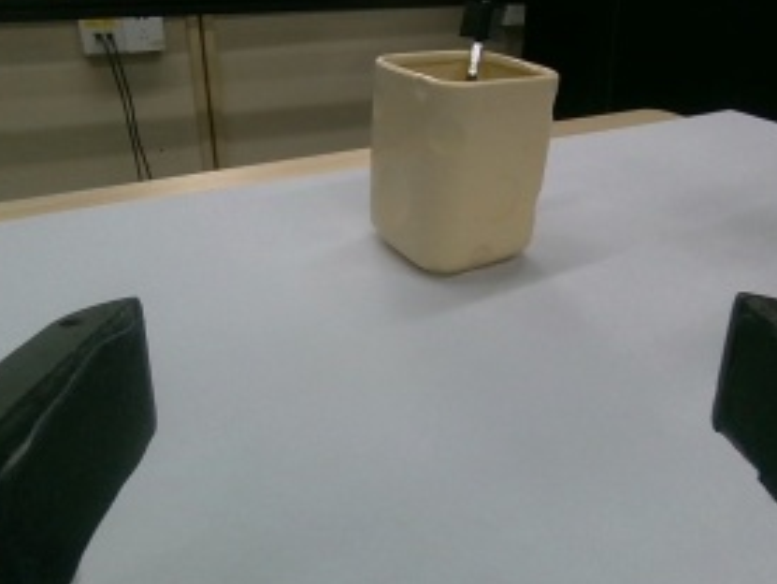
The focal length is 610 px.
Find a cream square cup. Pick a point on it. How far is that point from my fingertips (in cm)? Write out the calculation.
Where the fingertips would meet: pixel (426, 321), depth: about 11.4 cm
Cream square cup: pixel (461, 133), depth: about 30.0 cm
Ahead = object depth - fingertip depth = 30.0 - 11.4 = 18.6 cm
Right of the fingertips: about 3.3 cm
Down from the fingertips: about -8.0 cm
Straight-line distance = sqrt(ahead^2 + right^2 + down^2) = sqrt(18.6^2 + 3.3^2 + (-8.0)^2) = 20.5 cm
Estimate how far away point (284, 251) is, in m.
0.37
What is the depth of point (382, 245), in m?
0.38
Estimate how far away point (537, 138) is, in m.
0.33
